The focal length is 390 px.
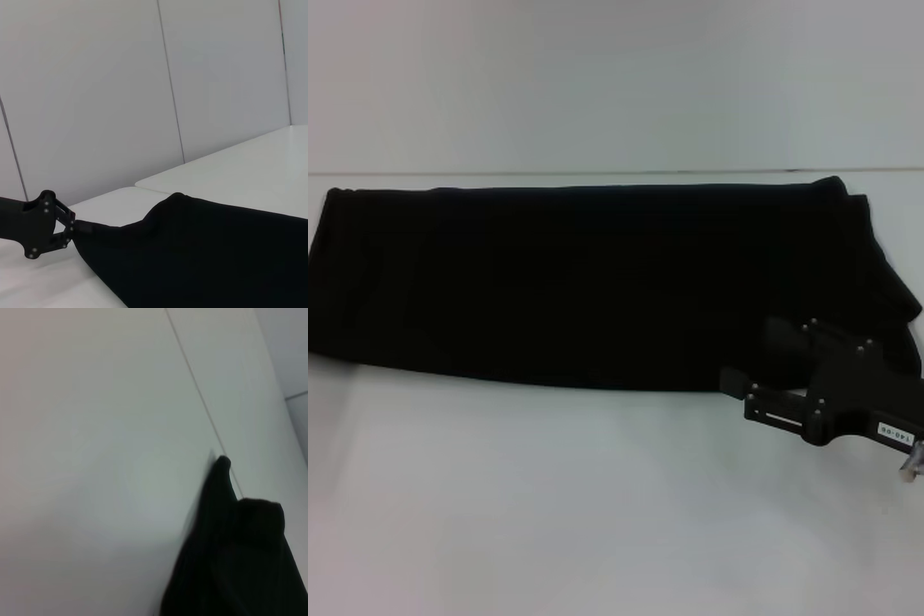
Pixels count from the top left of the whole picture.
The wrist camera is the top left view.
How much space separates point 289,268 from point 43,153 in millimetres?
567

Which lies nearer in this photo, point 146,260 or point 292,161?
point 146,260

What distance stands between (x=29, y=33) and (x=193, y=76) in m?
0.407

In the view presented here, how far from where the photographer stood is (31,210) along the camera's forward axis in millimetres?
480

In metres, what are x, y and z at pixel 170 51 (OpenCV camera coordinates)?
(0.040, -0.251, 0.955)

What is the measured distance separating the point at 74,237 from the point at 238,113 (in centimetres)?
69.5

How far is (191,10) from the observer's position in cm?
97.5

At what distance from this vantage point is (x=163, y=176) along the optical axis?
0.887m

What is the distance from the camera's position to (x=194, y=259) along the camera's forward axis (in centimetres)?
46.8

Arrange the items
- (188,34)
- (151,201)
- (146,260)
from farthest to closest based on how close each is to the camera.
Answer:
(188,34) > (151,201) > (146,260)

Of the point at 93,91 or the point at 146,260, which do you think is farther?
the point at 93,91

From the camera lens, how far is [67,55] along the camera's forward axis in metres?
0.827

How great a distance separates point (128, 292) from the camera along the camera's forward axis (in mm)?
419

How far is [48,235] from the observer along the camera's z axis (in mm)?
489

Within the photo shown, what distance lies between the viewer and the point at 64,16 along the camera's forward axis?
0.818 meters

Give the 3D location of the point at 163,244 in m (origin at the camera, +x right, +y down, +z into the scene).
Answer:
(0.013, 0.120, 0.519)

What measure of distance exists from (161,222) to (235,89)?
0.616m
